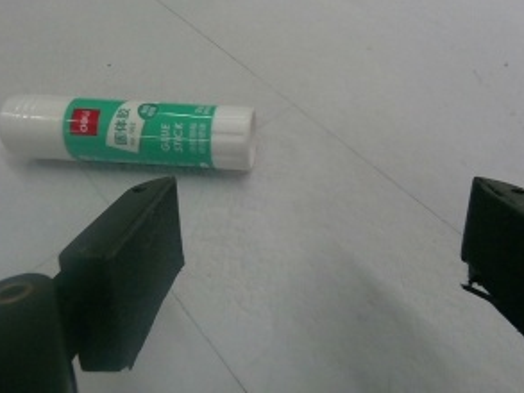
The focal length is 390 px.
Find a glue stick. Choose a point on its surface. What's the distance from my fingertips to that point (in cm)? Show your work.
Where the fingertips would meet: at (318, 200), depth: about 11.2 cm
Glue stick: at (52, 127), depth: about 14.4 cm
Ahead = object depth - fingertip depth = 14.4 - 11.2 = 3.2 cm
Right of the fingertips: about -9.6 cm
Down from the fingertips: about -2.5 cm
Total distance = sqrt(ahead^2 + right^2 + down^2) = sqrt(3.2^2 + (-9.6)^2 + (-2.5)^2) = 10.4 cm
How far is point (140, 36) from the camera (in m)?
0.215
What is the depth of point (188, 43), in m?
0.212
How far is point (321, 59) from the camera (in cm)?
20.5
